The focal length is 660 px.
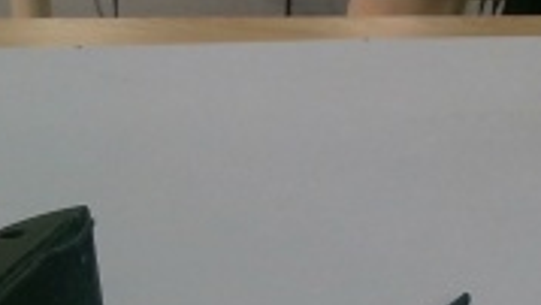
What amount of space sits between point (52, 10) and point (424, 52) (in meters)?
1.335

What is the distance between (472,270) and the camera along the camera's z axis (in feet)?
0.858

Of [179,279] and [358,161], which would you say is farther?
[358,161]

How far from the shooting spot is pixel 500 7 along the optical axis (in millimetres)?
1932

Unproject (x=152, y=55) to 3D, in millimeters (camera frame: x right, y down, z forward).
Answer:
(-67, -56, 407)

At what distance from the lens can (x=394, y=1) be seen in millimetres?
2048

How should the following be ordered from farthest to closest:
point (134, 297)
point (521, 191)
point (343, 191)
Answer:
point (521, 191) → point (343, 191) → point (134, 297)

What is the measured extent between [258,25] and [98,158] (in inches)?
10.66

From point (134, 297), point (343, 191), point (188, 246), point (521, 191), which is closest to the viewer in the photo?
point (134, 297)

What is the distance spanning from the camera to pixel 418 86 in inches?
16.76

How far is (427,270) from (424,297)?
0.018 metres

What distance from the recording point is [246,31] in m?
0.524

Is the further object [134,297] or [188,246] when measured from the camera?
[188,246]

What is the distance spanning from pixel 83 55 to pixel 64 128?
0.278 feet

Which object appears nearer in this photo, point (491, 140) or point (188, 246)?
point (188, 246)

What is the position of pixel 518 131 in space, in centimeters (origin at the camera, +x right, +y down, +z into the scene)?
(15.2, -1.3, 38.9)

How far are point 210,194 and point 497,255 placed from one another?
127mm

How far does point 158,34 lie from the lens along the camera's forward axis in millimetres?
492

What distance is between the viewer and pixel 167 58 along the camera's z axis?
0.405 metres

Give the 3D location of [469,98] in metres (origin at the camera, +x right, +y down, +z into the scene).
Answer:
(0.131, -0.036, 0.421)

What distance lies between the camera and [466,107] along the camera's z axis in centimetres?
40.8

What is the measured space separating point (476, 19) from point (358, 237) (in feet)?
1.436

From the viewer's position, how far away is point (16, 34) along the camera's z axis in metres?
0.450
